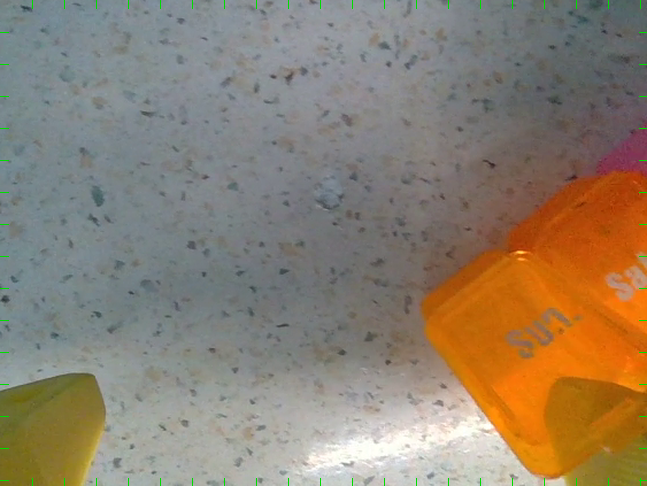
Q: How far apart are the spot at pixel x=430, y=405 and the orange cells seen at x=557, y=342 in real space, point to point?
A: 4.2 centimeters
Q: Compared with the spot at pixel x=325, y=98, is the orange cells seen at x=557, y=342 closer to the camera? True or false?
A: True
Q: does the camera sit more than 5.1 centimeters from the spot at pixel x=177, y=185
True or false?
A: True
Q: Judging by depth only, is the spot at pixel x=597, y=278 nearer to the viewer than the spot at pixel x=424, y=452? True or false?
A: True
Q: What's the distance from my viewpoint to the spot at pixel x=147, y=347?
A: 12.6 centimeters
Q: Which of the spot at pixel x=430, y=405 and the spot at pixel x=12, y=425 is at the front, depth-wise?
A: The spot at pixel x=12, y=425
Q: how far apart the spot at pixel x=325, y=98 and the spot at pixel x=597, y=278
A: 7.7 centimeters
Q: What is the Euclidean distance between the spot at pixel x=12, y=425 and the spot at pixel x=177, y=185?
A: 6.9 centimeters
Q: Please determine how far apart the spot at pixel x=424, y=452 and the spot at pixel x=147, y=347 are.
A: 8.4 centimeters
